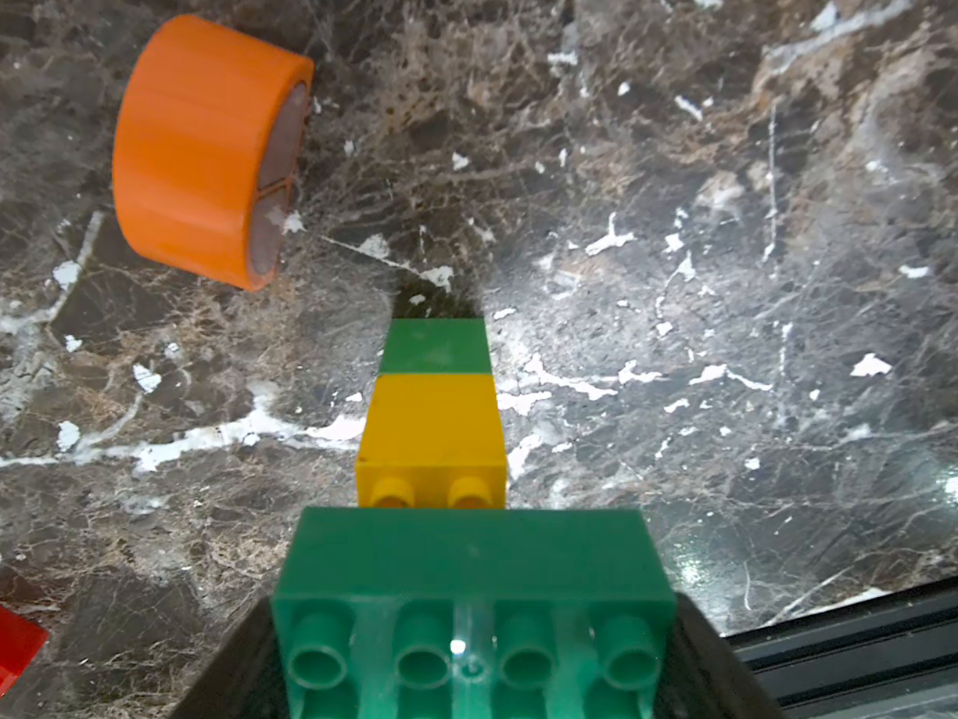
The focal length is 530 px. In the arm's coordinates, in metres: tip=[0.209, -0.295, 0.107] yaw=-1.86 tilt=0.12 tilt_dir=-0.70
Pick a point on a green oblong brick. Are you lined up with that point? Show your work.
Green oblong brick: pixel (428, 345)
Where the gripper would land: (467, 626)
Offset right in the picture ~ -0.008 m
Offset up in the picture ~ 0.021 m
Picture right, in the arm's axes = (cos(yaw), sin(yaw)) = (cos(-1.86), sin(-1.86)) = (-0.285, -0.958)
Picture up, in the arm's axes = (-sin(yaw), cos(yaw)) = (0.958, -0.285)
Move = offset right * picture right + offset up * picture up = -0.008 * (-0.285, -0.958) + 0.021 * (0.958, -0.285) = (0.022, 0.002) m
Goal = tip + move = (0.209, -0.295) + (0.022, 0.002) = (0.231, -0.293) m
Distance to move = sqrt(0.022**2 + 0.002**2) = 0.022 m
Lined up (within 0.02 m)? 0.022 >= 0.02, so no
